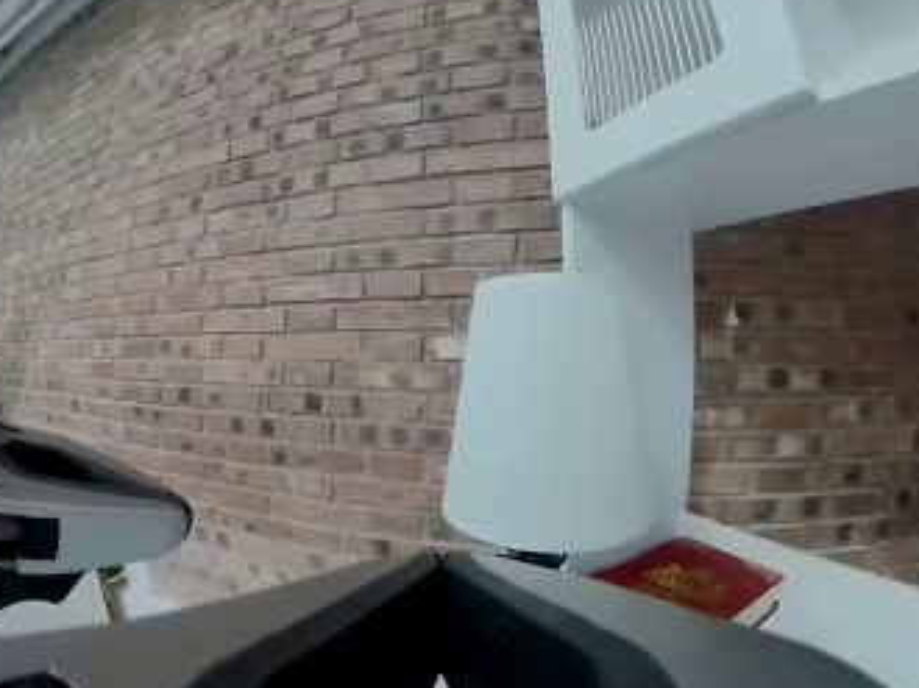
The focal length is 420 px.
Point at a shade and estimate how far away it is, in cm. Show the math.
Position in the image: (550, 458)
Opposite edges: (548, 274), (548, 550)
Size in pixels = 550 - 274 = 276 px
Physical size: about 17.8 cm
Distance from the camera = focal length * physical size / size in pixels = 420 * 17.8 / 276 = 27.1 cm
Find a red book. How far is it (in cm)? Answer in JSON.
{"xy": [686, 572], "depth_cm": 45.3}
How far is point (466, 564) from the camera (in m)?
0.099
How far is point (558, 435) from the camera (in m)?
0.256
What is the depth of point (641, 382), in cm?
51.9
